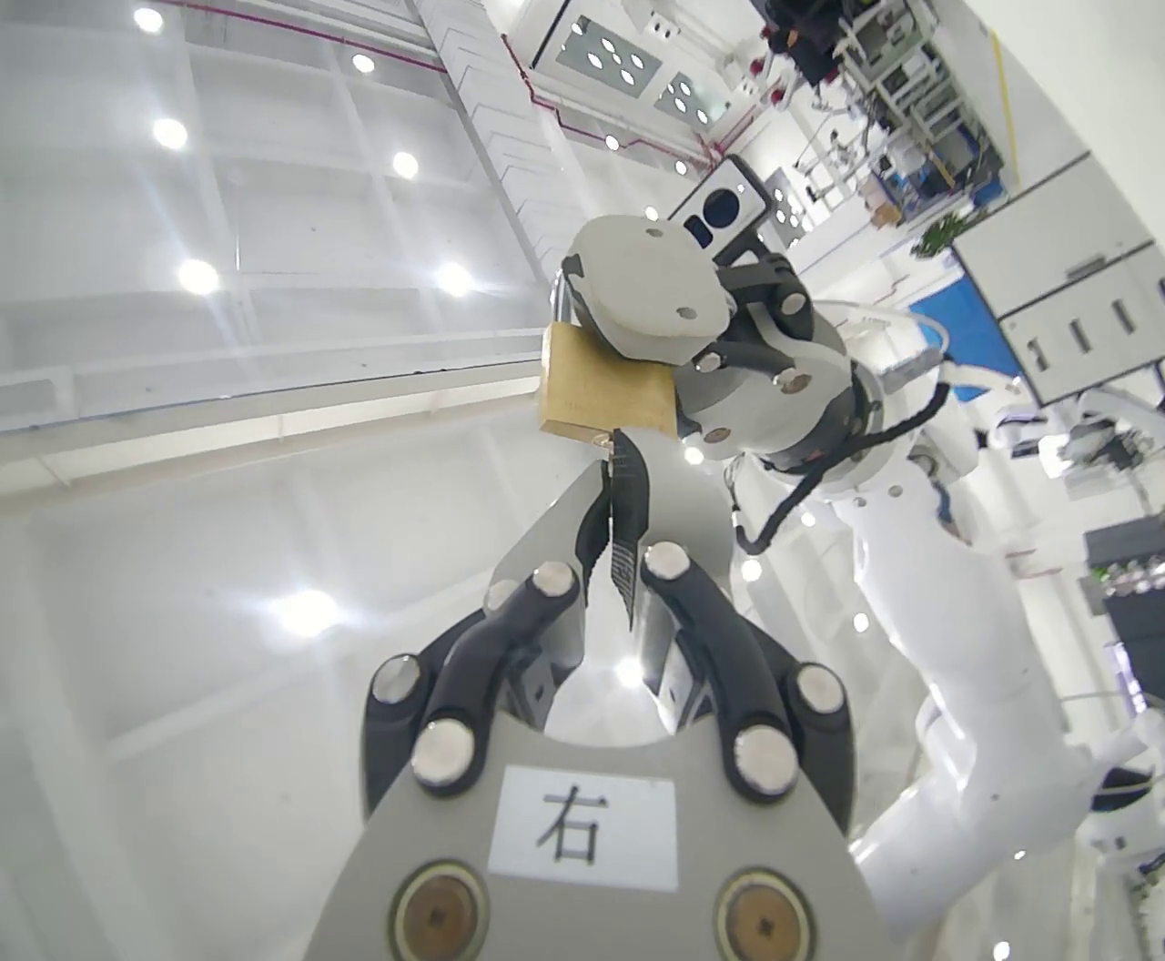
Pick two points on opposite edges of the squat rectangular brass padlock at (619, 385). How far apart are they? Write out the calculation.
True size ≈ 4.2 cm
Endpoints: (541, 381), (673, 389)
Size in pixels = √((673 − 541)² + (389 − 381)²) = 132 px
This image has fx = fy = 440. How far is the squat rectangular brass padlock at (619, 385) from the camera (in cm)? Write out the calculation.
Depth = focal length × true size ÷ size in pixels = 440 × 4.2 ÷ 132 = 14.0 cm
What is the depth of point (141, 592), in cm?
229.9
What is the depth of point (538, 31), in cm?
491.0
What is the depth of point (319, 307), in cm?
354.8
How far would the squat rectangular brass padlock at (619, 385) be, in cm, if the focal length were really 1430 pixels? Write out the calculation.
Depth = focal length × true size ÷ size in pixels = 1430 × 4.2 ÷ 132 = 45.5 cm
